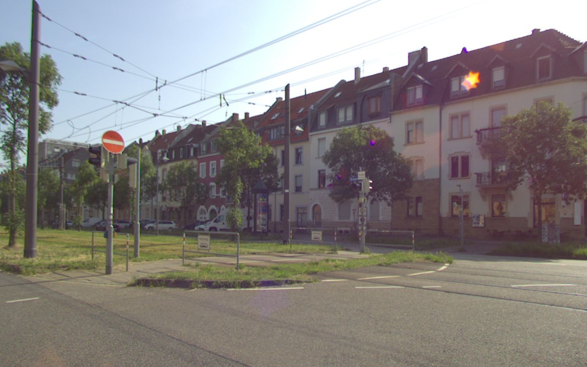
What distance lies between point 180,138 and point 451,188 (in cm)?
5426

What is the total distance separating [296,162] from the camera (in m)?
51.7

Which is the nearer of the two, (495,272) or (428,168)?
(495,272)

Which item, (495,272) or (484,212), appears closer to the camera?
(495,272)

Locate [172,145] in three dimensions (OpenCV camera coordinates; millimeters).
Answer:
(-21593, -6607, 77452)

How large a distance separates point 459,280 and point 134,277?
7.49m

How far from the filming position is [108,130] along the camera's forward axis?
1095 cm

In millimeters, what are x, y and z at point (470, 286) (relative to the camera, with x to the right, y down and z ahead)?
(3539, 1998, 8440)

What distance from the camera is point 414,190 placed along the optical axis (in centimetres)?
3985

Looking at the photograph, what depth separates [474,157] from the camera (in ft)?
119

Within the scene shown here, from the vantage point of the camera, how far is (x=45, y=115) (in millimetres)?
18571

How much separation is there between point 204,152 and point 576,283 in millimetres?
60812

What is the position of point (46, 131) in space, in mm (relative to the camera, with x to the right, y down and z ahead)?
(-10820, -2202, 19054)

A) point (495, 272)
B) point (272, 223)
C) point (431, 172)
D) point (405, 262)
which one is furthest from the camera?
point (272, 223)

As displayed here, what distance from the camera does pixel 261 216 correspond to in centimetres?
3917

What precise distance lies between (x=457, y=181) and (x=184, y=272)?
32012mm

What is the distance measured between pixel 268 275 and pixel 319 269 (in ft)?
5.43

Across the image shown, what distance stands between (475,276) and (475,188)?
28.3 metres

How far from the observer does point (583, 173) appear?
82.3ft

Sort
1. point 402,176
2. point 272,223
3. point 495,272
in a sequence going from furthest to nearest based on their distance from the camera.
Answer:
point 272,223 → point 402,176 → point 495,272

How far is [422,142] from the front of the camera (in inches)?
1552

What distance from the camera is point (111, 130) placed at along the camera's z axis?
11032mm
